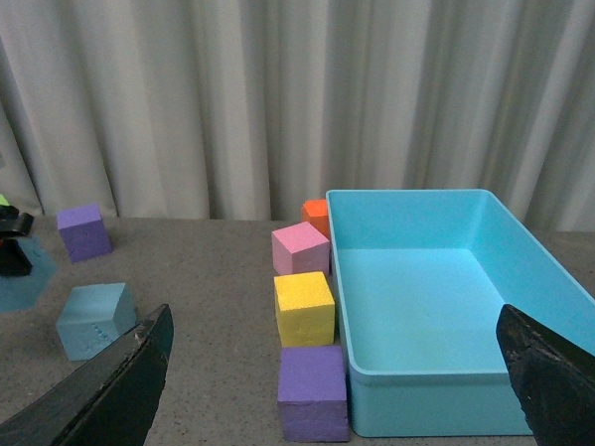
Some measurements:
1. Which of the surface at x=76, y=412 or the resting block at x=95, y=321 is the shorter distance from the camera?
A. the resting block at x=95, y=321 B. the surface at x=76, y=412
B.
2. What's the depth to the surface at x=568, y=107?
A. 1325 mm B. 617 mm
B.
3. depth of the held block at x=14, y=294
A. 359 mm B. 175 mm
A.
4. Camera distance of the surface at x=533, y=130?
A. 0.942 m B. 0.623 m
B.
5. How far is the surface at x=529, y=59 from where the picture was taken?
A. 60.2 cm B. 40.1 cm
A.
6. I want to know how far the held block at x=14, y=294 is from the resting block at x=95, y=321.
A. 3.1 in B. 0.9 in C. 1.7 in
A.
